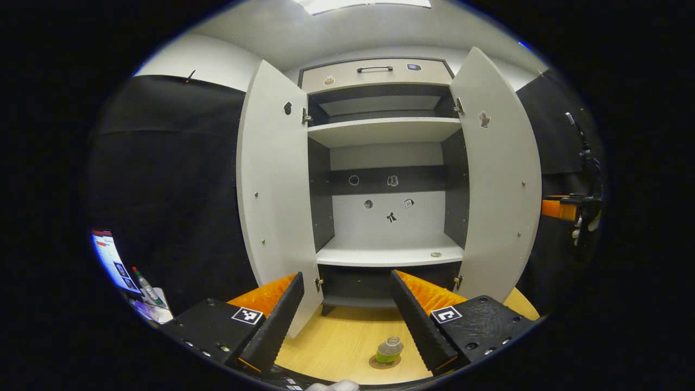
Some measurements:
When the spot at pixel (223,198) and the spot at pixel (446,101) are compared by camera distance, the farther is the spot at pixel (223,198).
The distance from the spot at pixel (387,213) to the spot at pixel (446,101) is 0.52 m.
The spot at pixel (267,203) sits 0.30 m from the camera.
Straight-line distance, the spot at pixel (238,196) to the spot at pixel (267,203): 0.07 m.
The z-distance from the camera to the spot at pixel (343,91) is 0.43 m.
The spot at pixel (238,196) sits 0.24 m from the camera.
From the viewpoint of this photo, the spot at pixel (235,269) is 0.76 m away.
